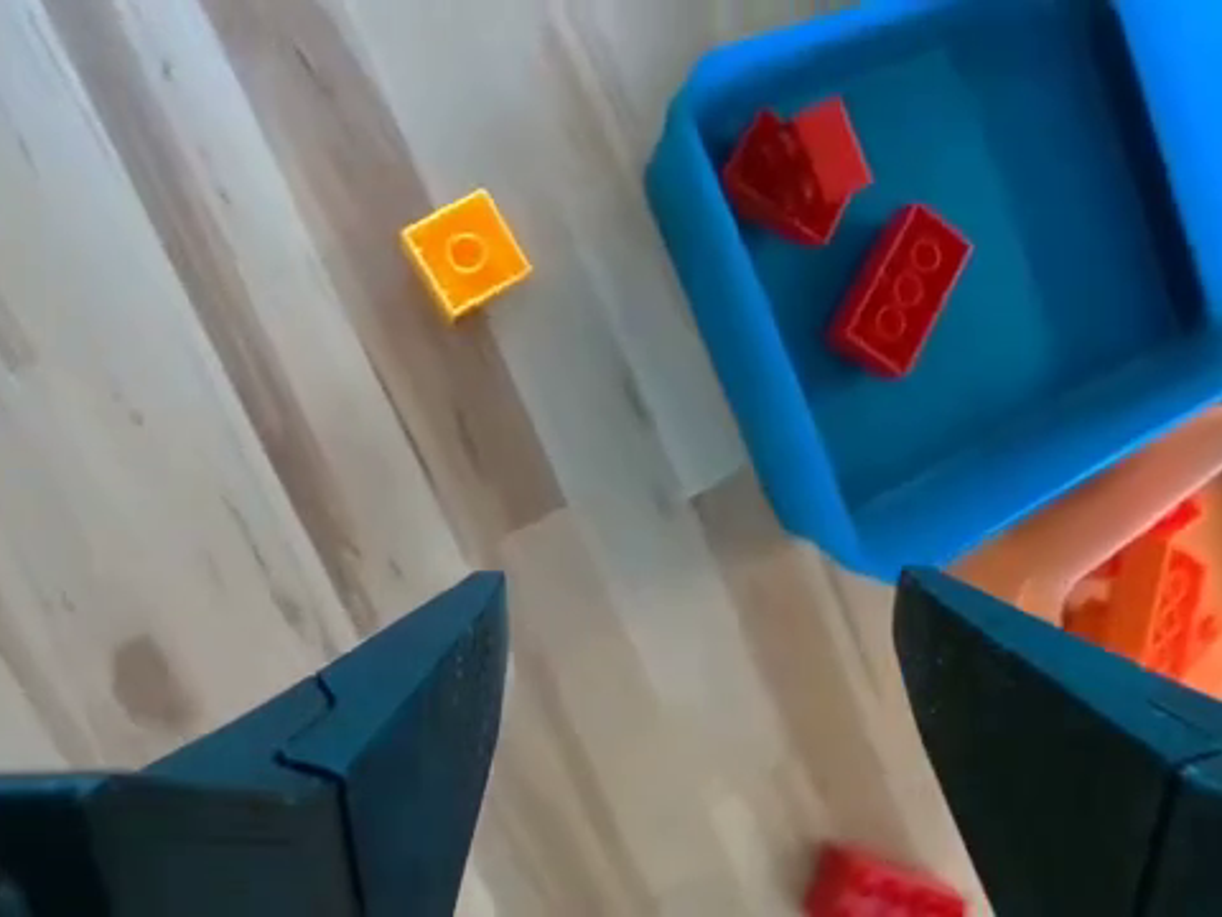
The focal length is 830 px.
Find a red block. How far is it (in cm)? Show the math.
Location: (897, 301)
Edge pixels: (862, 364), (938, 220)
Apparent size = √((938 - 862)² + (364 - 220)²) = 163 px
True size ≈ 7.0 cm
Distance from the camera = focal length × true size / apparent size = 830 × 7.0 / 163 = 35.6 cm
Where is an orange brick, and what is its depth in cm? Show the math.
Location: (459, 243)
Edge pixels: (440, 209), (491, 297)
Apparent size = √((491 - 440)² + (297 - 209)²) = 102 px
True size ≈ 3.4 cm
Distance from the camera = focal length × true size / apparent size = 830 × 3.4 / 102 = 27.7 cm
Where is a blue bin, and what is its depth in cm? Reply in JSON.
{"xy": [1070, 118], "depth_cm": 39.1}
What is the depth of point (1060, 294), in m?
0.39
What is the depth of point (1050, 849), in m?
0.07
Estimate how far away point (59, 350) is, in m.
0.26
